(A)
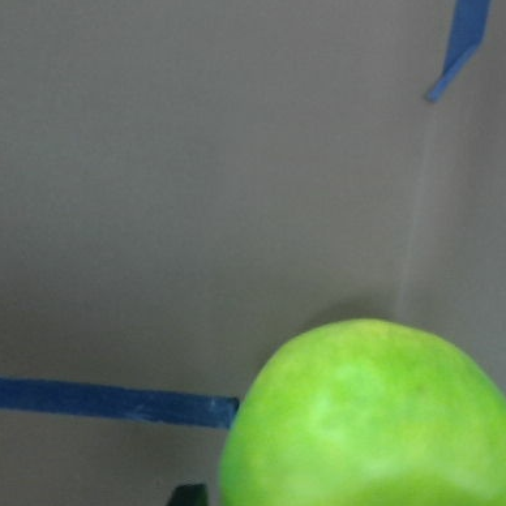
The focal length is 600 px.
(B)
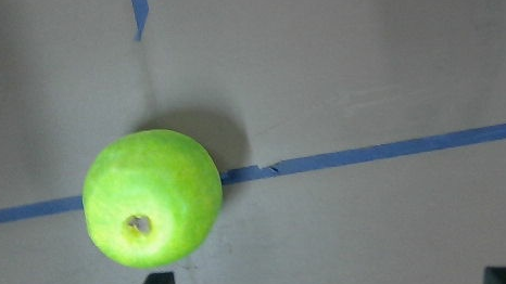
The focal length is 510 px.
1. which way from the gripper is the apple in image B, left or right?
Left.
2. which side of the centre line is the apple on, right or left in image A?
Right.
